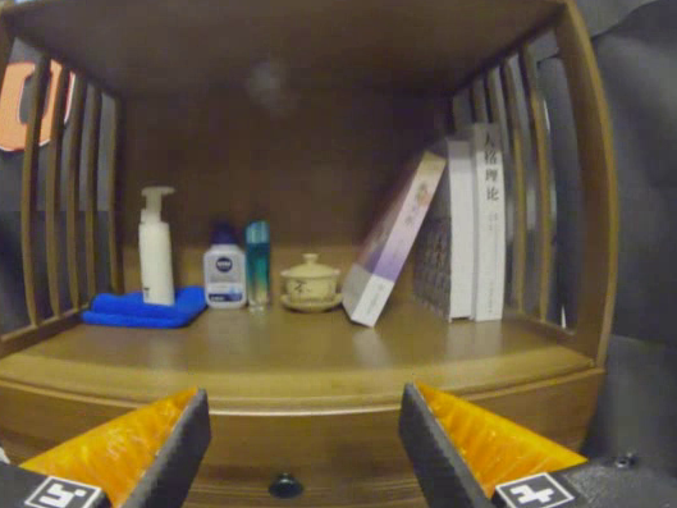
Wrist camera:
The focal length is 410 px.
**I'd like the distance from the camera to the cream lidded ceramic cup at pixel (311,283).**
53.2 cm

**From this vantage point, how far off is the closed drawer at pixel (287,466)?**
26.2 cm

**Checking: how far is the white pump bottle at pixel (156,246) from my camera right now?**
51.1 cm

